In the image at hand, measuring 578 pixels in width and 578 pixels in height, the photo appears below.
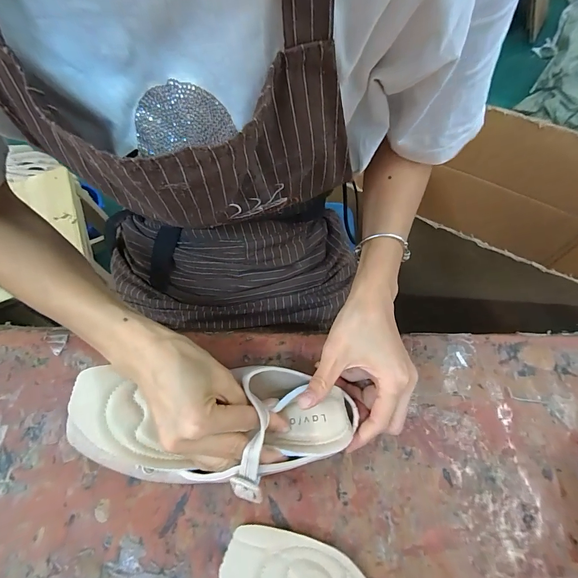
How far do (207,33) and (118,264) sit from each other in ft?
1.147

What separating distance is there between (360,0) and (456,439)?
33.3 cm

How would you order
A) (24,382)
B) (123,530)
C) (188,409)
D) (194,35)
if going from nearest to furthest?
(194,35)
(188,409)
(123,530)
(24,382)

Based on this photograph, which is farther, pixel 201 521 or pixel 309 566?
pixel 201 521

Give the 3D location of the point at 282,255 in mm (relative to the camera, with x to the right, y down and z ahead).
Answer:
(-8, -41, 388)

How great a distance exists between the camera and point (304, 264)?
413 mm

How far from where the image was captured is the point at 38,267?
0.858ft

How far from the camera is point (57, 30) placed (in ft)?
0.517

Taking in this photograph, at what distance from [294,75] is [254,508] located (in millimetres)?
323

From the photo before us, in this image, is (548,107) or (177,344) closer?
(177,344)

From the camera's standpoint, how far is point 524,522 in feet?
0.859

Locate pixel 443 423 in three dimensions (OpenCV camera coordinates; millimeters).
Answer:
(144, 125, 298)

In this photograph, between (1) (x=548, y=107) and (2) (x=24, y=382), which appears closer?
(2) (x=24, y=382)

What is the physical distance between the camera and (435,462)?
283 millimetres

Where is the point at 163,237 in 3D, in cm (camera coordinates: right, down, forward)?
(-14.5, -5.9, 36.8)

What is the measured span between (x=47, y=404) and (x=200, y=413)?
0.706 feet

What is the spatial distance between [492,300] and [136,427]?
0.779 meters

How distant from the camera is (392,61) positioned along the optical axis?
7.61 inches

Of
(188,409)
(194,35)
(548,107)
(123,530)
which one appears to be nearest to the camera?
(194,35)

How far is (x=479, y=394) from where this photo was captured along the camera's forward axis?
1.011ft

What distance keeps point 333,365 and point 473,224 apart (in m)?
0.977

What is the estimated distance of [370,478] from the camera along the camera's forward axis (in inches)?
11.06

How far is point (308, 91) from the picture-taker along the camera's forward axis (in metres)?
0.189
